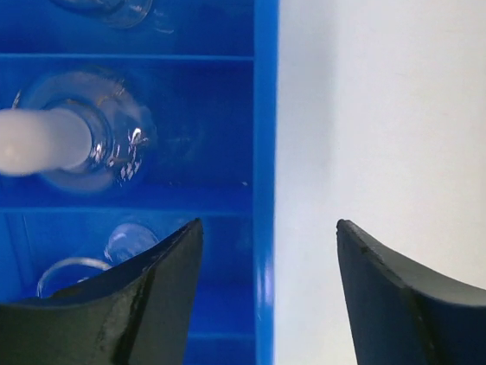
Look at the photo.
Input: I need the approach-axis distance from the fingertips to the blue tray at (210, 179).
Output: About 74 millimeters
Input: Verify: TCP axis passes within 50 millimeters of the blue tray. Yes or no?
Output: No
